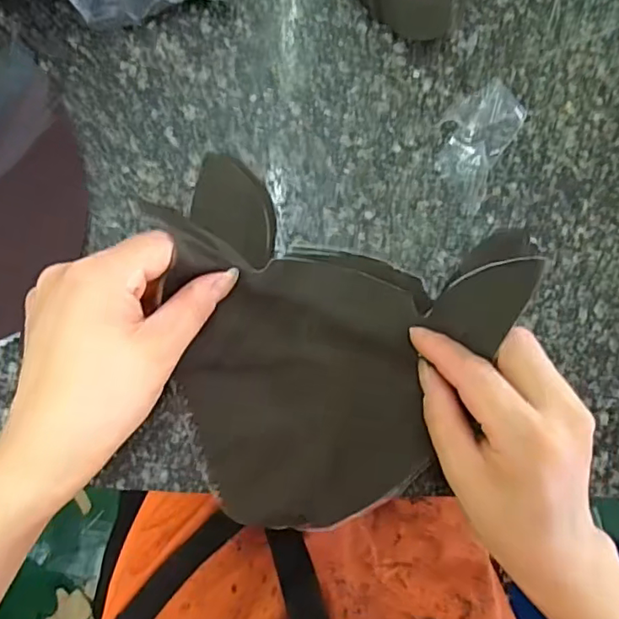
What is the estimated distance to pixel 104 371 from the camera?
24.1 centimetres

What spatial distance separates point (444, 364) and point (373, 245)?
0.089 meters

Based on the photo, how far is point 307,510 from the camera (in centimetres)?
29.5

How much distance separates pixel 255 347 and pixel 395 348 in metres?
0.075

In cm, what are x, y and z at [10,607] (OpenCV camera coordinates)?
(-52.6, 52.5, 99.1)

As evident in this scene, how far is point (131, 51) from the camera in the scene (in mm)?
335

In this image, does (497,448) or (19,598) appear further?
(19,598)

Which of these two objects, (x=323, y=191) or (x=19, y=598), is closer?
(x=323, y=191)

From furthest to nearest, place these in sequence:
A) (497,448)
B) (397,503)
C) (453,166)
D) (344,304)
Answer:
(397,503) > (453,166) > (344,304) > (497,448)

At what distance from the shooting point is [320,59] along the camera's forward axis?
1.113 ft

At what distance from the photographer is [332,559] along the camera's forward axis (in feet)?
1.224

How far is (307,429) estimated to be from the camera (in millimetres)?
302

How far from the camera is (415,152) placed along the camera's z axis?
0.335 meters

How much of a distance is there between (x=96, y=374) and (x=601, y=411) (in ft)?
0.894

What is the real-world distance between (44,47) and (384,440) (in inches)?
11.63

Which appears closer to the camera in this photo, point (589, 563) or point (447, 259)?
point (589, 563)

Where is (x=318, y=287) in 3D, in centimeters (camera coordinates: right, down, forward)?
(0.5, -1.2, 30.5)

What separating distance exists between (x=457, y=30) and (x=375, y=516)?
333 millimetres

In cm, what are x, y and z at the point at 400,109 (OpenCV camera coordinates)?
(5.4, -11.9, 33.8)

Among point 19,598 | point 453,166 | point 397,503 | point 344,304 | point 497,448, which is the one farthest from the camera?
point 19,598

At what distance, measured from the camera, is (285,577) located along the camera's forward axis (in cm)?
35.0

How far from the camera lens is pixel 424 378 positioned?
11.49 inches

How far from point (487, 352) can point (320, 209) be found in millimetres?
126
